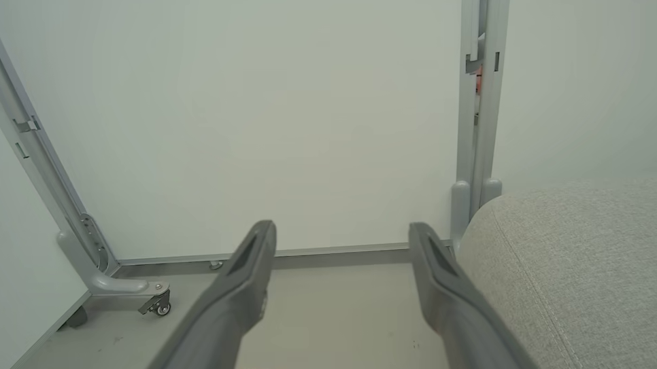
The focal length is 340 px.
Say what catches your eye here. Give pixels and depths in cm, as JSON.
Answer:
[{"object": "seat", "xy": [630, 287], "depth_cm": 27.0}]

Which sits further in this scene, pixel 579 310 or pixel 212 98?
pixel 212 98

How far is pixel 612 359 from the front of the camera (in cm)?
23.1

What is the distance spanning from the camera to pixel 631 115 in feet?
2.126

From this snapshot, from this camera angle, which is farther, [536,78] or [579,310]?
[536,78]

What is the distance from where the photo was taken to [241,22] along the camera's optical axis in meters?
0.652

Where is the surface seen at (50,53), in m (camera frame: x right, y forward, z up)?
(-0.587, 0.701, 0.278)

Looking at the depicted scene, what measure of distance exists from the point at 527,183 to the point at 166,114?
810mm

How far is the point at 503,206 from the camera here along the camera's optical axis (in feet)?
1.490

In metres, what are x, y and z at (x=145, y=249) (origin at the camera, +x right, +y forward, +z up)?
(-0.507, 0.914, -0.183)

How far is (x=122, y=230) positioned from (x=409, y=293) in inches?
30.22

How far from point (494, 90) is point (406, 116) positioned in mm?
174

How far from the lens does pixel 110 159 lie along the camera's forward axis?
800 millimetres

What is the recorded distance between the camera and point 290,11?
2.088 ft

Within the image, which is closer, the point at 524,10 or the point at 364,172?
the point at 524,10

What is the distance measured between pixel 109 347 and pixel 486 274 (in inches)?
32.83

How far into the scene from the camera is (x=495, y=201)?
0.480 m

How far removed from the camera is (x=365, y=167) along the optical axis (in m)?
0.752
